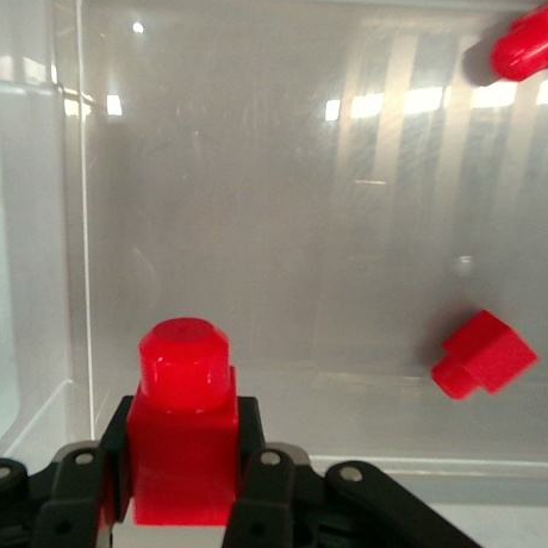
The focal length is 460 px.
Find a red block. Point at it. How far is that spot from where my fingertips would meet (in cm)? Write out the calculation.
Where the fingertips would meet: pixel (188, 441), depth ≈ 16.4 cm
Red block: pixel (182, 423), depth ≈ 12.9 cm
Ahead = object depth - fingertip depth = 12.9 - 16.4 = -3.5 cm
Right of the fingertips ≈ 0.1 cm
Down from the fingertips ≈ -1.8 cm
Straight-line distance = sqrt(ahead^2 + right^2 + down^2) = sqrt((-3.5)^2 + 0.1^2 + (-1.8)^2) = 3.9 cm
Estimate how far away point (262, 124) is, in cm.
27.3
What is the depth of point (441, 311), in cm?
31.0
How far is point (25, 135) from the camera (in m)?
0.277
